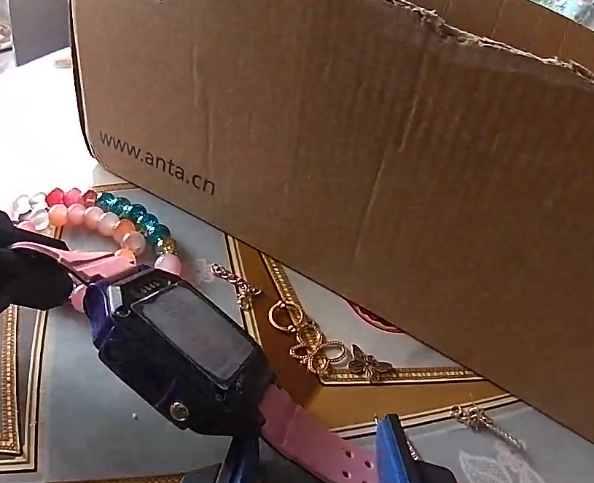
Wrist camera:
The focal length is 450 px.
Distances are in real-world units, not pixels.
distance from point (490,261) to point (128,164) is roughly 7 in
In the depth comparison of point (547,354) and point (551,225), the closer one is point (551,225).
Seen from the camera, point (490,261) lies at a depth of 5 in.
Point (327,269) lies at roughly 7 in from the camera.
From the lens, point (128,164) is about 8 in away.
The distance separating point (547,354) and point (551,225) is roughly 2 in.
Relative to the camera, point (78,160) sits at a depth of 9 in.
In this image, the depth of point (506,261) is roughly 5 in.
